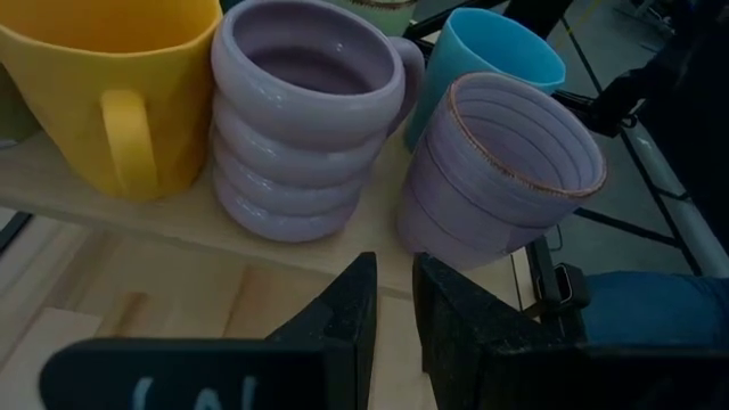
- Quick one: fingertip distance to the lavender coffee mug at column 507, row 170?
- ~7.5 cm.
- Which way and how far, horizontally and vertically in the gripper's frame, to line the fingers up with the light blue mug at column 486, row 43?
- Right: 7.9 cm, then up: 7.8 cm.
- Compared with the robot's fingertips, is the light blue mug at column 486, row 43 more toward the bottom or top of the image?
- Top.
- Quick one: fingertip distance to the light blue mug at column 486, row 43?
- ~23.5 cm.
